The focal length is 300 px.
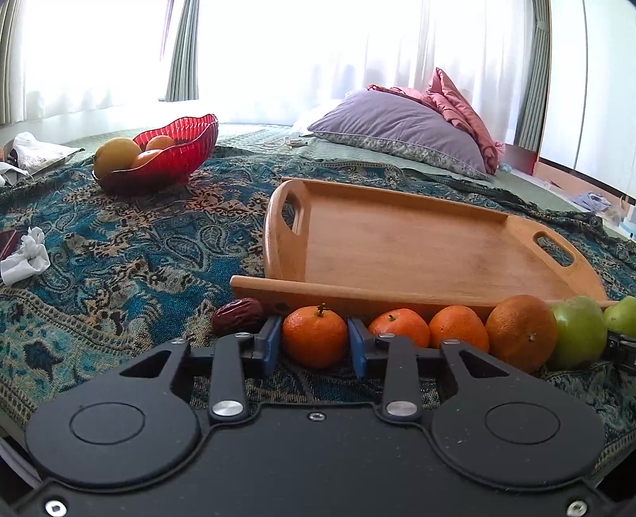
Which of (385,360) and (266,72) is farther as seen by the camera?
(266,72)

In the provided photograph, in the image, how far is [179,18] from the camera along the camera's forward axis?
1124mm

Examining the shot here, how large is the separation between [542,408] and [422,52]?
184.6 cm

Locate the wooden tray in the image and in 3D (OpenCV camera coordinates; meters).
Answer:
[417,247], at (0.100, -0.004, 0.282)

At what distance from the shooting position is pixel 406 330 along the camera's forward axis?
0.144 m

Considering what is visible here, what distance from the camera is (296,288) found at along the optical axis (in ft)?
0.546

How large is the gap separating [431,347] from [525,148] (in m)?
1.963

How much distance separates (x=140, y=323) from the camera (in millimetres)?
140

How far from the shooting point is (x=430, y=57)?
1366 millimetres

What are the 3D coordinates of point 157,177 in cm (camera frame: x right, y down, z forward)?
(-20.7, -9.6, 33.8)

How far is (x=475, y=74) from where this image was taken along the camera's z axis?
4.566 feet

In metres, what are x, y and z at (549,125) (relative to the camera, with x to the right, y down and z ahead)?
(1.403, -0.757, 1.250)

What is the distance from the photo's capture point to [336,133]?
1034 millimetres

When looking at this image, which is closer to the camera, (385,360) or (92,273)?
(385,360)

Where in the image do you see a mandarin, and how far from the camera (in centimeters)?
[315, 336], 12.9 centimeters

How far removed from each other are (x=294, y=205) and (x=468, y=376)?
270 millimetres

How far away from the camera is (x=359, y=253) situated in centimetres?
25.3

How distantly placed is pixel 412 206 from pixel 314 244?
0.197 metres

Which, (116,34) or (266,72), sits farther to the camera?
(266,72)
